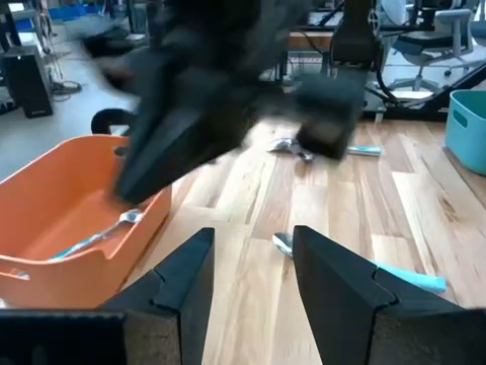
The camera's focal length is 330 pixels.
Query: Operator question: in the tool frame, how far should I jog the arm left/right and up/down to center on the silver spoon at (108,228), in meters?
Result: Go 0.145 meters left and 0.116 meters down.
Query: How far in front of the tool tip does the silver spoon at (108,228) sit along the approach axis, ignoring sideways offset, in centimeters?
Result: The silver spoon at (108,228): 23.4 centimeters.
